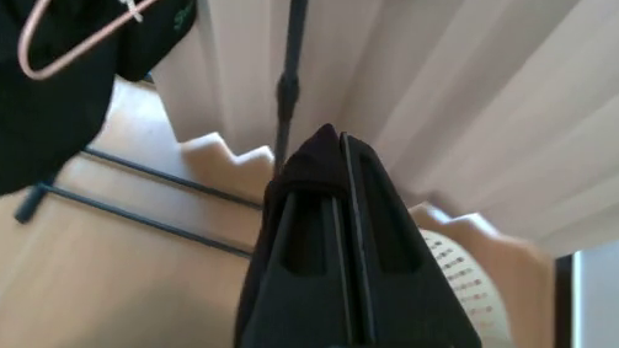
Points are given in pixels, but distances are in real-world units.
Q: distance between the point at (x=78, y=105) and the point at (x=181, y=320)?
0.734 m.
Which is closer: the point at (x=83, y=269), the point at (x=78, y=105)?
The point at (x=78, y=105).
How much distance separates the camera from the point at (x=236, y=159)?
1.387 m.
